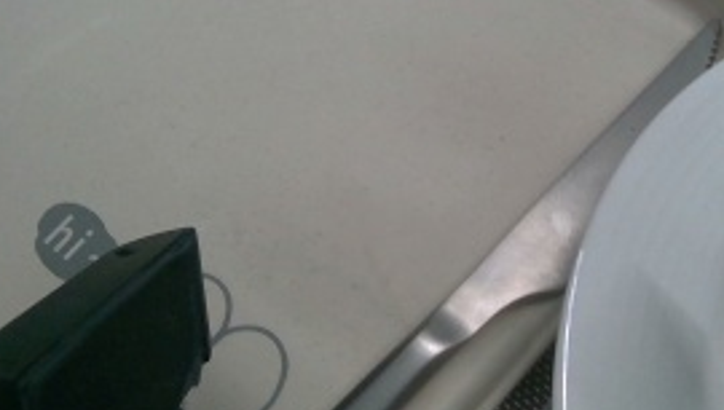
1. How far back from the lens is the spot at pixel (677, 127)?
The spot at pixel (677, 127) sits about 4.8 in away.
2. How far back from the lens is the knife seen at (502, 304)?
The knife seen at (502, 304) sits about 5.6 in away.
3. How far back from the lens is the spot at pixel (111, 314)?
The spot at pixel (111, 314) sits about 2.8 in away.
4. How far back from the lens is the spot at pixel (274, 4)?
The spot at pixel (274, 4) sits about 7.9 in away.
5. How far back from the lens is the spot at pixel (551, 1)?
The spot at pixel (551, 1) sits about 7.2 in away.
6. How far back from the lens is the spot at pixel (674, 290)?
The spot at pixel (674, 290) sits about 4.4 in away.
